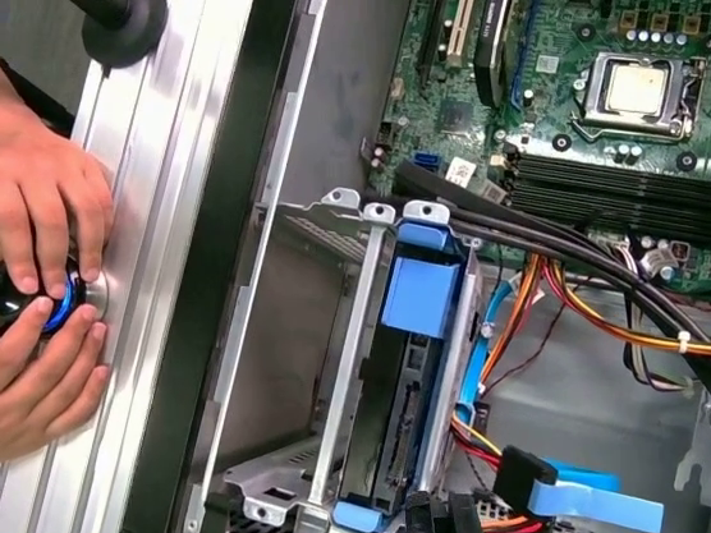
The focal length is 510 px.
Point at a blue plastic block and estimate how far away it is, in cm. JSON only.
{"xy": [422, 286], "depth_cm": 18.6}
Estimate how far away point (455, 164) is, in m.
0.263
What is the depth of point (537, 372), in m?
0.329
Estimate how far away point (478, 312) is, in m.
0.265
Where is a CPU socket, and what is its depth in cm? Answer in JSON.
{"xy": [634, 95], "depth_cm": 31.1}
